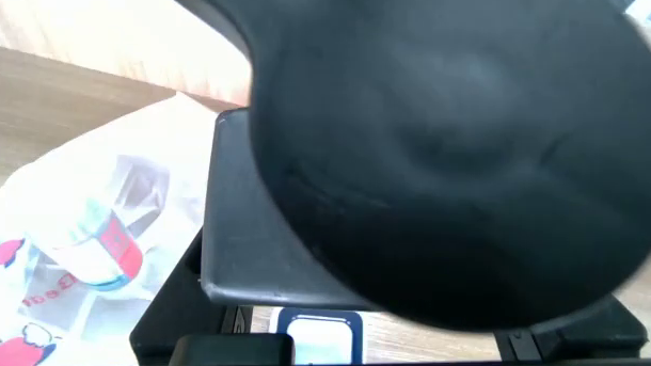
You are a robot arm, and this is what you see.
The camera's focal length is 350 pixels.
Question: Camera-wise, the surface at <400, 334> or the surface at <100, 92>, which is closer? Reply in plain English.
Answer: That's the surface at <400, 334>.

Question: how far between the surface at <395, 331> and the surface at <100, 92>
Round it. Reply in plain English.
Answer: It comes to 51 centimetres.

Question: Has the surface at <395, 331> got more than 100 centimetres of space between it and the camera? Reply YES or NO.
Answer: NO

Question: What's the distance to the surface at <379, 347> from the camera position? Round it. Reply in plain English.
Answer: 42 centimetres from the camera.

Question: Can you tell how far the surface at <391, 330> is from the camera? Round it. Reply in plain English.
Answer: Around 42 centimetres.

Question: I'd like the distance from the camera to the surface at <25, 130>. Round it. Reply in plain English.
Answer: About 45 centimetres.

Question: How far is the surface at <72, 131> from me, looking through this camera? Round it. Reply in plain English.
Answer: 47 centimetres or so.

